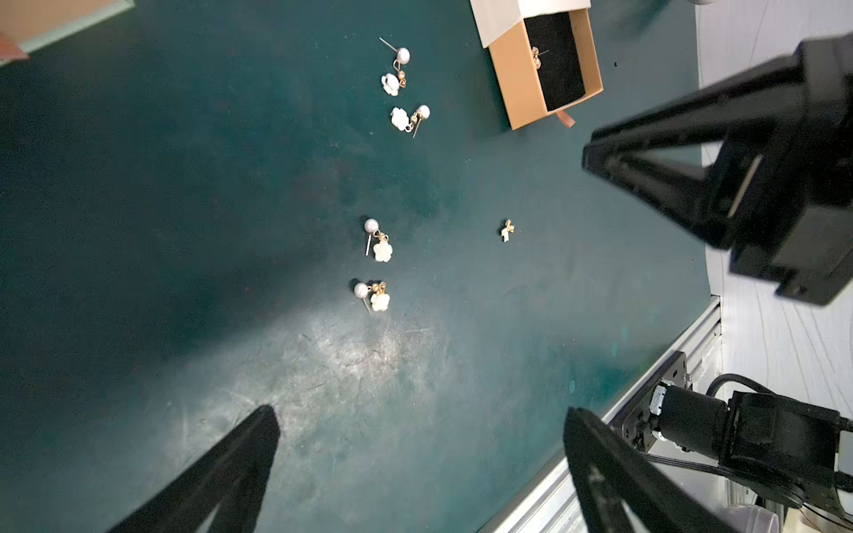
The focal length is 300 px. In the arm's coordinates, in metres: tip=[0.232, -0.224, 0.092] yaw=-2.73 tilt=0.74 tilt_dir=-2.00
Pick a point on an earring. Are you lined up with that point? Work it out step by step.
Earring: pixel (392, 82)
Where the gripper would land, going straight down: (340, 359)
Gap right in the picture ≈ 0.029 m
Gap up in the picture ≈ 0.147 m
Picture right, in the arm's axes = (cos(yaw), sin(yaw)) = (cos(-2.73), sin(-2.73)) = (-0.916, -0.400)
Picture up, in the arm's axes = (-sin(yaw), cos(yaw)) = (0.400, -0.916)
Move = gap right · picture right + gap up · picture up = 0.029 · (-0.916, -0.400) + 0.147 · (0.400, -0.916) = (0.032, -0.146) m
Target = tip + move = (0.232, -0.224) + (0.032, -0.146) = (0.264, -0.370) m
Length of the move = √(0.032² + (-0.146)²) = 0.149 m
Lined up (within 0.02 m)? 0.149 ≥ 0.02, so no
